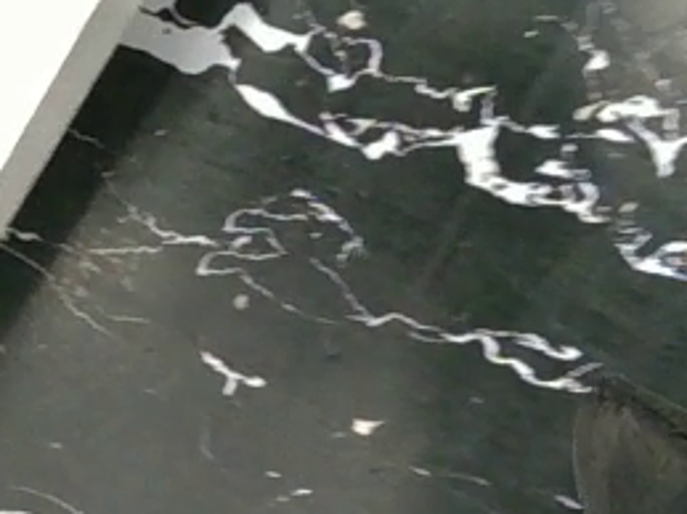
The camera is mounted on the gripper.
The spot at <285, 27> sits 10 inches from the camera.
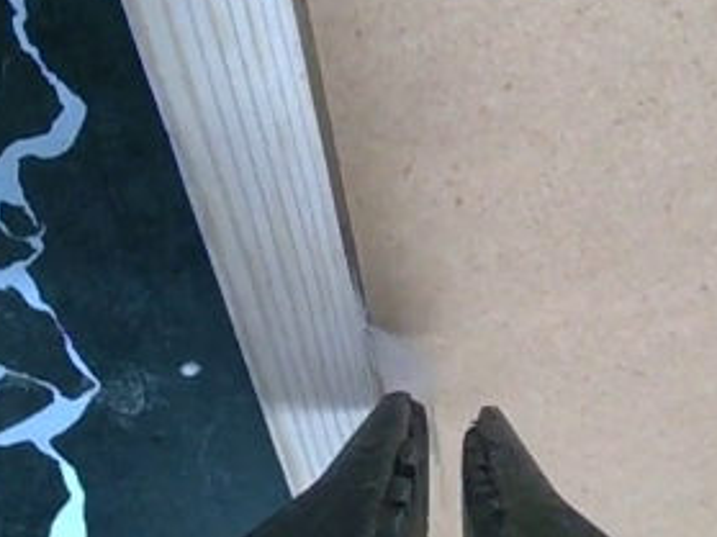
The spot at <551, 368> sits 7 inches from the camera.
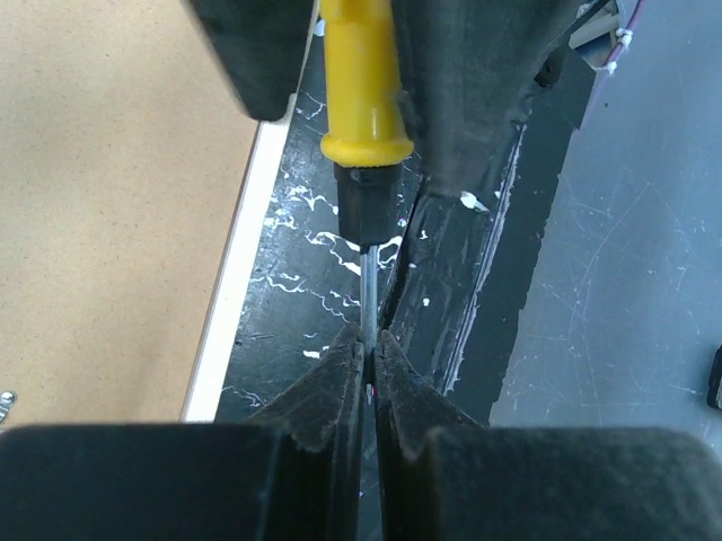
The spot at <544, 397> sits 17 inches from the camera.
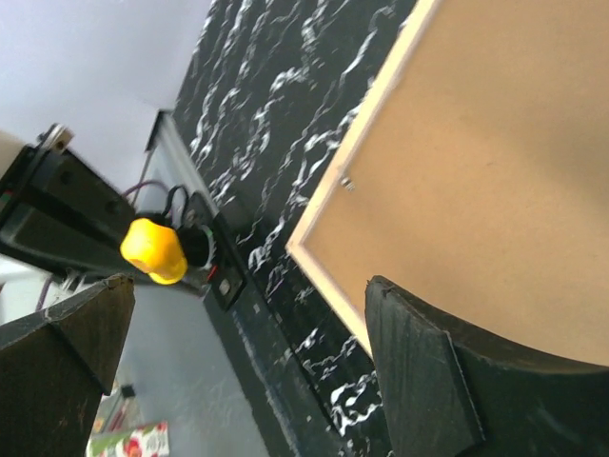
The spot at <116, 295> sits 5 inches from the camera.
